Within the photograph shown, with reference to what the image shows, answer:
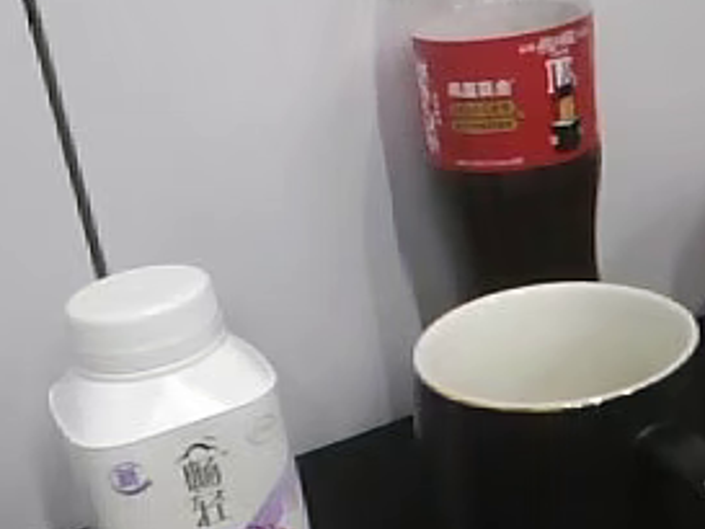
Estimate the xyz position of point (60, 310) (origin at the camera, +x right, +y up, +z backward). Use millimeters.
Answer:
(-102, -17, -450)

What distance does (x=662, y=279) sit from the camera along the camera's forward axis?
1.786ft

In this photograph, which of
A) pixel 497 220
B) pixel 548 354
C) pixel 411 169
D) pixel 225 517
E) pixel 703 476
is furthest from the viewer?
pixel 411 169

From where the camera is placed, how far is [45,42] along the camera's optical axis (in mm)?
428

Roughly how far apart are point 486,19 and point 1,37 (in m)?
0.16

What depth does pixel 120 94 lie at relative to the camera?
440mm

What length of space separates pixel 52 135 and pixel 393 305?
145 millimetres

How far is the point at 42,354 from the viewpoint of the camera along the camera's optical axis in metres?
0.45

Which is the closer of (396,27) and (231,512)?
(231,512)

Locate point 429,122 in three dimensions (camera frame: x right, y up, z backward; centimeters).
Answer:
(2.7, 4.9, -44.1)

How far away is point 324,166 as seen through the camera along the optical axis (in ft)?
1.55

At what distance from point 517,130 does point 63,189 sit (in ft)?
0.51

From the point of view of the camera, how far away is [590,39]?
42.9 cm

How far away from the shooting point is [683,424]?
0.33m

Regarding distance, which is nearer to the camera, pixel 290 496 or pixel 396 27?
pixel 290 496

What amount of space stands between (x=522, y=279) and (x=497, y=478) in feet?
0.43

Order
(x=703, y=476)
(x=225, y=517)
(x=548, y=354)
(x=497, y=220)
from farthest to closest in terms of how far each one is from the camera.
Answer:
1. (x=497, y=220)
2. (x=548, y=354)
3. (x=225, y=517)
4. (x=703, y=476)

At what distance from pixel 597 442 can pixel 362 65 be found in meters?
0.20

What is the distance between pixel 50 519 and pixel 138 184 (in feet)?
0.42

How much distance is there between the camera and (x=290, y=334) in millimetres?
484

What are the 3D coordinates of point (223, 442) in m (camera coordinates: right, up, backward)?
(-0.034, -0.047, -0.332)

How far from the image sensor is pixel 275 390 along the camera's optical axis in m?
0.34
